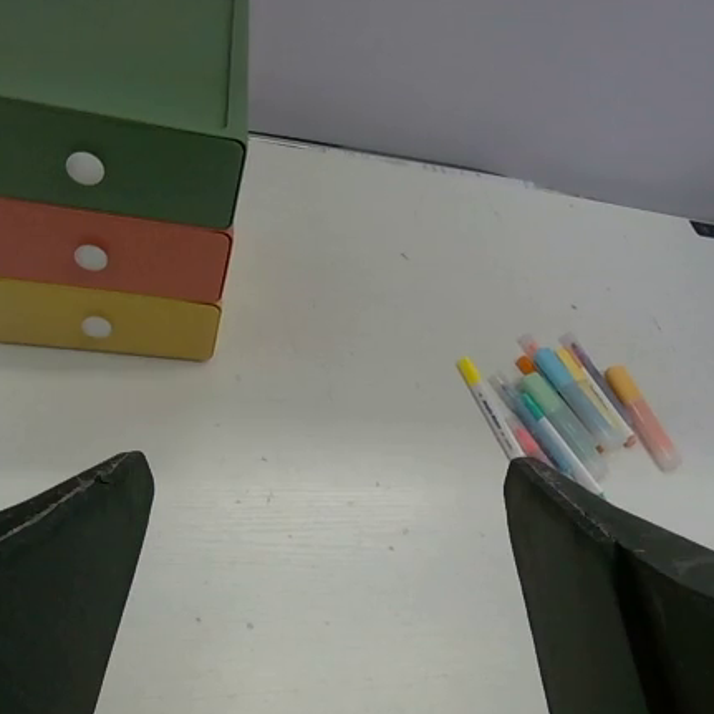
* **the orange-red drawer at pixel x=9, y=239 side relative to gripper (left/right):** left
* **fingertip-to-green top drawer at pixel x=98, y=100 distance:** 32.6 centimetres
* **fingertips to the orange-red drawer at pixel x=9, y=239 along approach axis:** 27.1 centimetres
